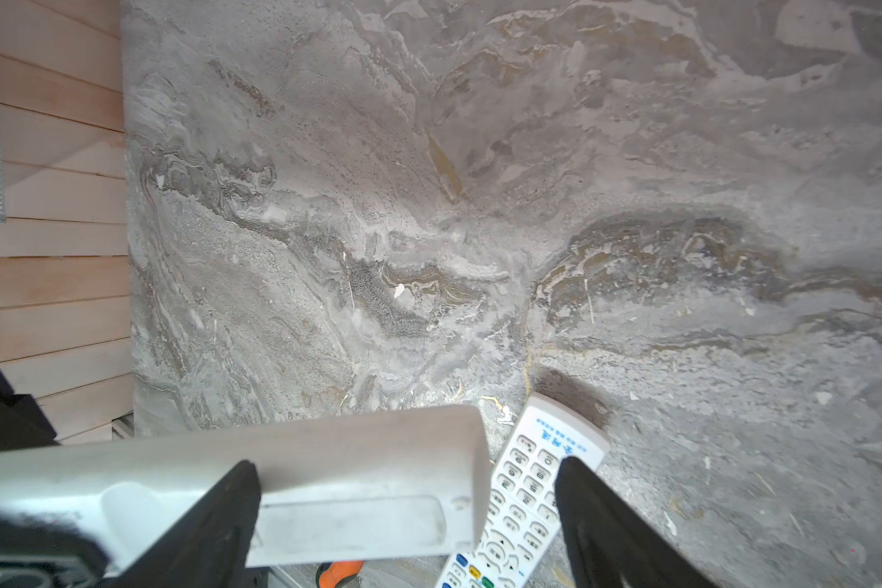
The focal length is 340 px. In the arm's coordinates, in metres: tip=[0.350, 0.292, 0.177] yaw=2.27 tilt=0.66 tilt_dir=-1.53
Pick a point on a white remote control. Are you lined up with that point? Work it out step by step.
White remote control: at (554, 434)
Where the gripper would land if it went straight down: (401, 478)
Gap right in the picture ≈ 0.024 m
Gap up in the picture ≈ -0.043 m (as if seen from straight overhead; perspective puts the point's pixel above the landing spot)
Picture right, in the arm's axes = (cos(yaw), sin(yaw)) = (cos(2.27), sin(2.27)) = (-0.644, 0.765)
Picture up, in the arm's axes = (-sin(yaw), cos(yaw)) = (-0.765, -0.644)
Move = gap right * picture right + gap up * picture up = 0.024 * (-0.644, 0.765) + (-0.043) * (-0.765, -0.644) = (0.017, 0.046) m
Goal = tip + move = (0.350, 0.292) + (0.017, 0.046) = (0.367, 0.338) m
Distance to move = sqrt(0.017^2 + 0.046^2) = 0.049 m
Lined up (within 0.02 m)? 0.049 >= 0.02, so no
